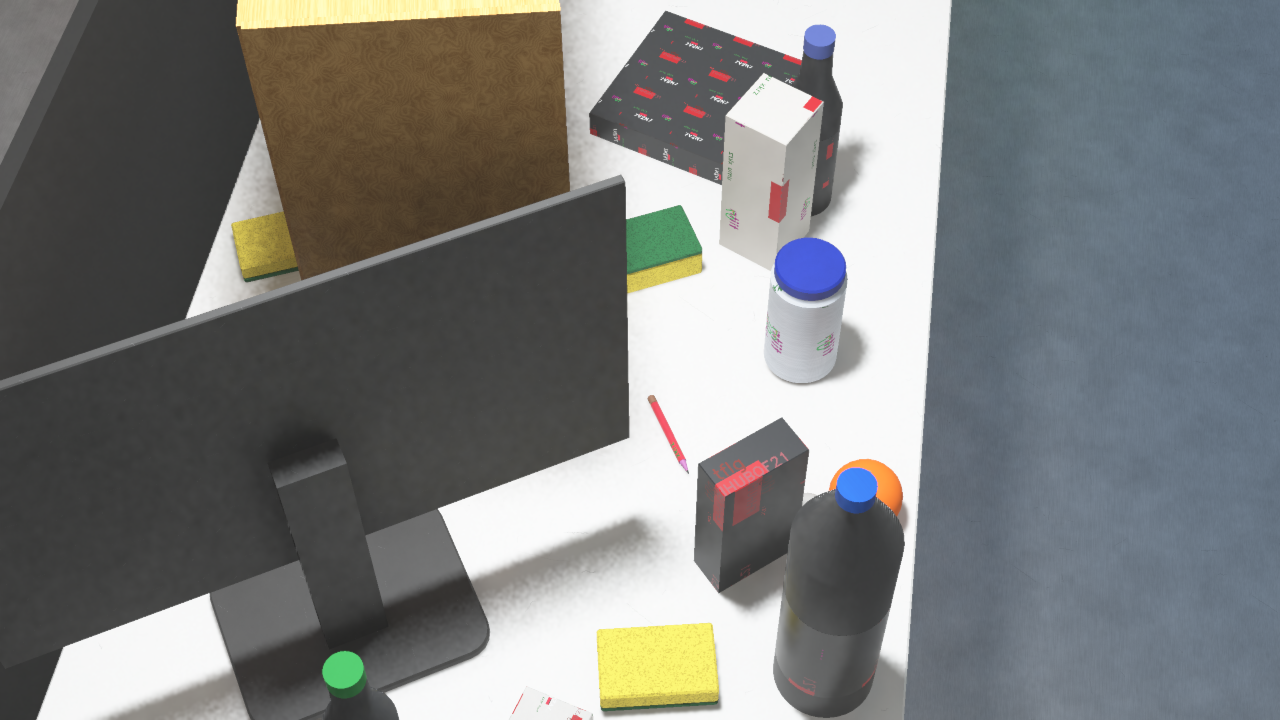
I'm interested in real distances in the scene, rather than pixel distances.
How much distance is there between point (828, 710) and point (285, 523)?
48.5 centimetres

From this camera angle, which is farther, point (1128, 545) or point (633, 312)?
point (1128, 545)

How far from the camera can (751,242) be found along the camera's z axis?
70.78 inches

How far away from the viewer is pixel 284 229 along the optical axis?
1.817 metres

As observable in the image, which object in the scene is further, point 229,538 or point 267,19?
point 229,538

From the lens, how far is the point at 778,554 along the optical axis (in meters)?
1.613

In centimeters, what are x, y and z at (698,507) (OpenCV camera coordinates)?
(5.1, 12.7, 153.5)

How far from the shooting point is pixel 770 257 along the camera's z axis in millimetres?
1796

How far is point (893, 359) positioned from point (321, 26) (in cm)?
74.0

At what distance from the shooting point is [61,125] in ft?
5.835

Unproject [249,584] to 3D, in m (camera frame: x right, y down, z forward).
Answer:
(-0.351, 0.202, 1.595)

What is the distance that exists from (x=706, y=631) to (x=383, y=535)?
312 mm

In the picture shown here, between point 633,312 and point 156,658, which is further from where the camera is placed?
point 633,312

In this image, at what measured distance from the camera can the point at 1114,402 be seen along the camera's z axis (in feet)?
8.571

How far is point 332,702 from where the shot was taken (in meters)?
1.329

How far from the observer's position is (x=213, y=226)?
2264mm

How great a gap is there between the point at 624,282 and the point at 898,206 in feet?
1.908

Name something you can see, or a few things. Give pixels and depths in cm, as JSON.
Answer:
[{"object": "box", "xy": [769, 169], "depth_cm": 169.6}, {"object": "sponge", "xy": [661, 248], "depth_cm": 178.3}]
